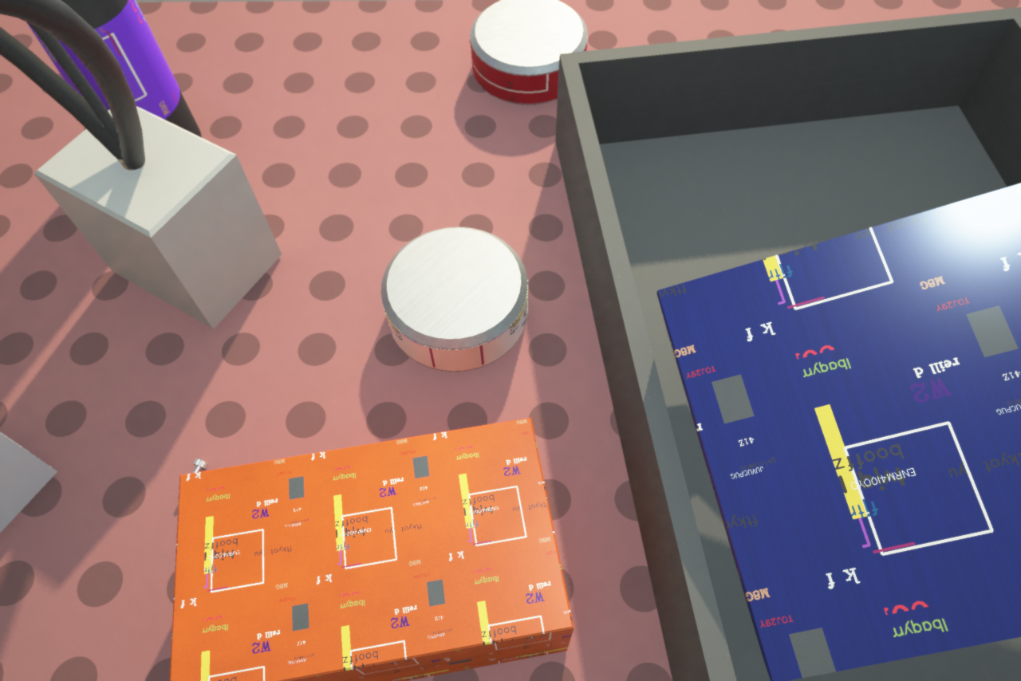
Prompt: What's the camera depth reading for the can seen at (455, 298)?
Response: 17.0 in

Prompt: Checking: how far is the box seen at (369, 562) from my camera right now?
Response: 13.0 in

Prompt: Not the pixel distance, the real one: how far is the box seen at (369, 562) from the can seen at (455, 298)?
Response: 6.3 in

